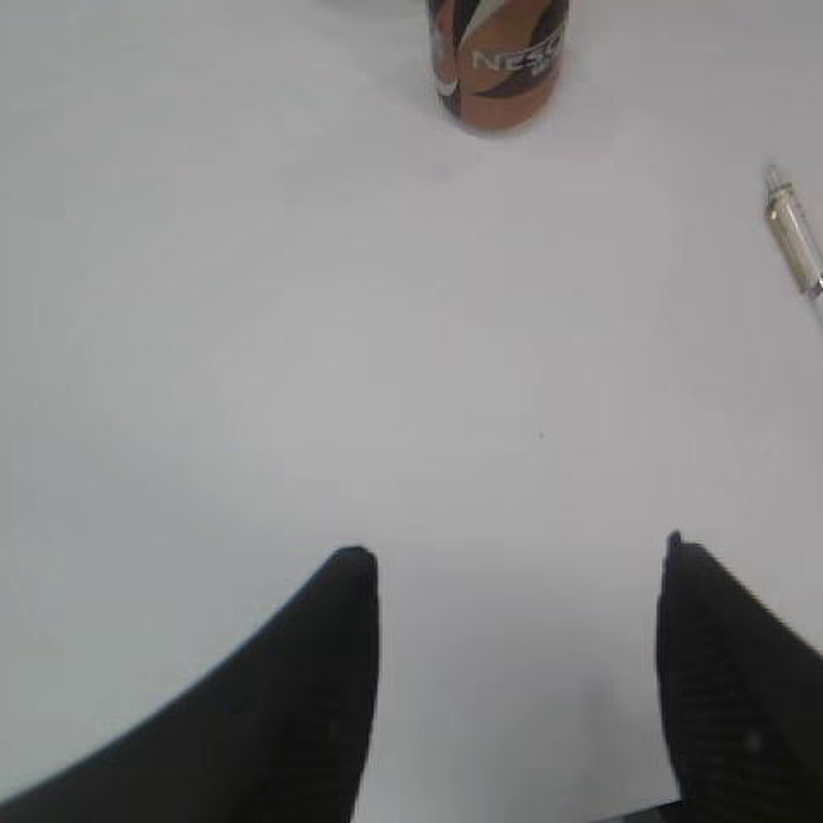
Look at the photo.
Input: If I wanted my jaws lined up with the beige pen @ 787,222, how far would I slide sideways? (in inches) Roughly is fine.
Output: 5 in right
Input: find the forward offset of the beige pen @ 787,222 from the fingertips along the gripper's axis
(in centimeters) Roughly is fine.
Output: 28 cm
